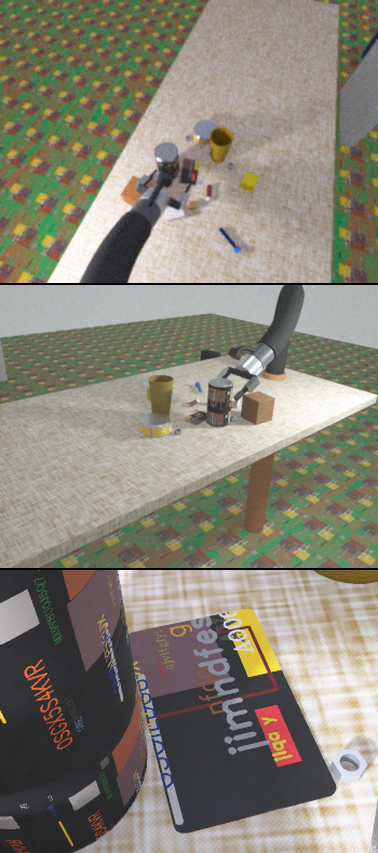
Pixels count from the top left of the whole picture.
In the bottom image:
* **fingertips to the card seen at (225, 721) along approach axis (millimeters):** 86
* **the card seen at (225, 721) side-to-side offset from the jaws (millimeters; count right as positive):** 25
